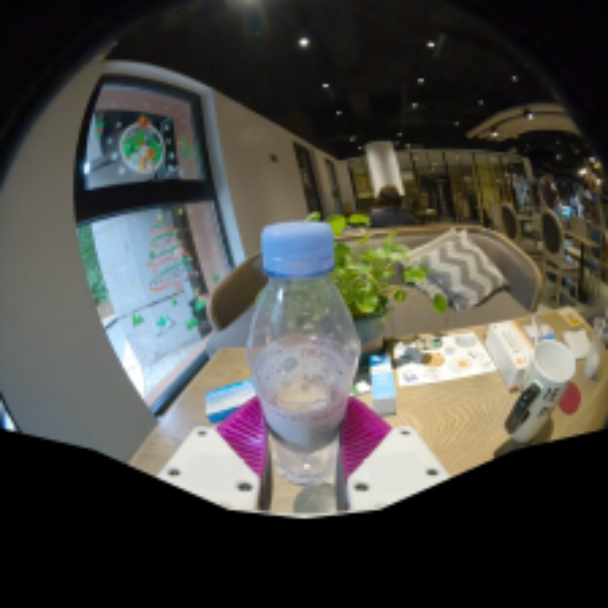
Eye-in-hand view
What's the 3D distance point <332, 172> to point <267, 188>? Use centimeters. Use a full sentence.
As the crow flies, point <332, 172> to point <267, 188> is 373.1 cm.
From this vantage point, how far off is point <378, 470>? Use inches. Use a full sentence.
The distance from the camera to point <378, 470> is 2.7 in.
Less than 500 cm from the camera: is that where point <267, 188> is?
Yes
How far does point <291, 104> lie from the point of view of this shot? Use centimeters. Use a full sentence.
Along the camera's viewing axis, point <291, 104> is 233.5 cm out.
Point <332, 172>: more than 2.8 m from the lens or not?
Yes
